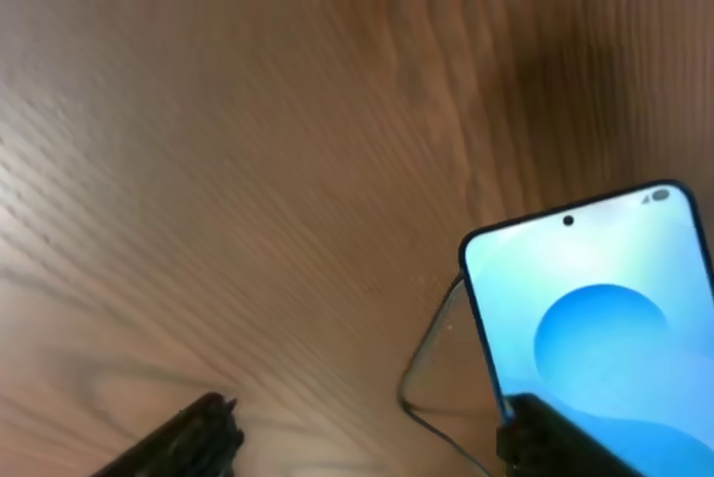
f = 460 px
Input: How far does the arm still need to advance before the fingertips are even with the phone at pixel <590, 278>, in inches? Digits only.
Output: 2.3
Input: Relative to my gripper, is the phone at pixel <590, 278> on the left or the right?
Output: right
